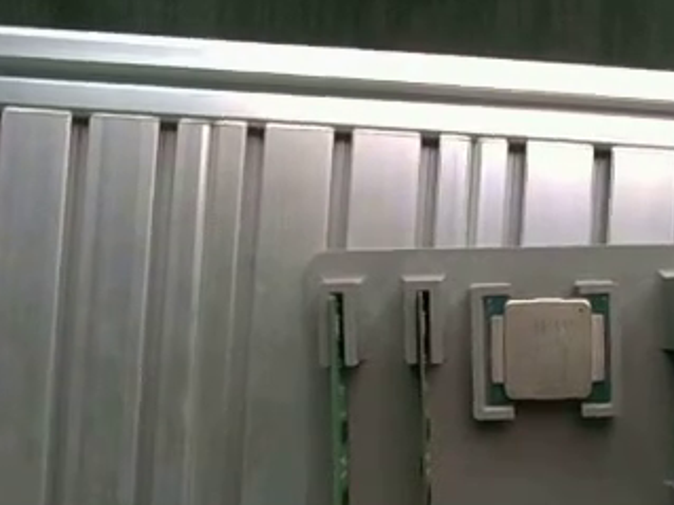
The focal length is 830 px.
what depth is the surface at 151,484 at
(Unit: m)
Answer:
0.385
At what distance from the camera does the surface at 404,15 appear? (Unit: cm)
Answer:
124.2
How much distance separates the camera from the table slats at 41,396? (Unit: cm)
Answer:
39.2
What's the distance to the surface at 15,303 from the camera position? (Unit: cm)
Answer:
39.6
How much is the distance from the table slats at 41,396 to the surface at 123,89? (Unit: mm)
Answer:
143
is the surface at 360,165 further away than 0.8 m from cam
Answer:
nope
